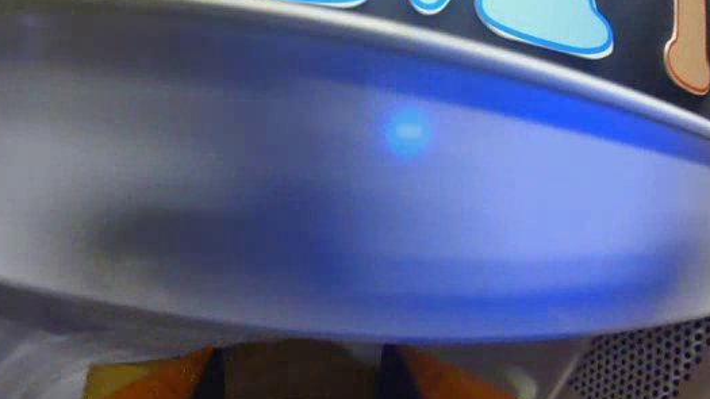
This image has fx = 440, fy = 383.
<question>If I'm looking through this camera, how far away is point (x=575, y=42)? Roughly is fine. Spell it out.</question>
<answer>Thirty-six centimetres</answer>
<question>how far apart point (x=536, y=3) and point (x=575, y=42)
Roughly is fine. Spell it out.</question>
<answer>Six centimetres</answer>
<question>How much distance separates the camera from point (x=477, y=18)? Roughly is fine. Spell it out.</question>
<answer>Thirty-four centimetres</answer>
<question>Point (x=644, y=4) is how far from the camera? Roughly is fine. Spell it out.</question>
<answer>Thirty-seven centimetres</answer>
<question>How far off is point (x=539, y=19) from whoever took this picture? Roughly is fine. Spell it out.</question>
<answer>Thirty-five centimetres</answer>
<question>If I'm looking through this camera, how far away is point (x=442, y=33)? Roughly is fine. Spell it out.</question>
<answer>Thirty-four centimetres</answer>
<question>what depth is point (x=536, y=3) at
Roughly is fine. Spell it out.</question>
<answer>Thirty-four centimetres</answer>
<question>Please estimate how far point (x=539, y=19) lies from point (x=477, y=18). Roughly is fine. Spell it out.</question>
<answer>Six centimetres</answer>
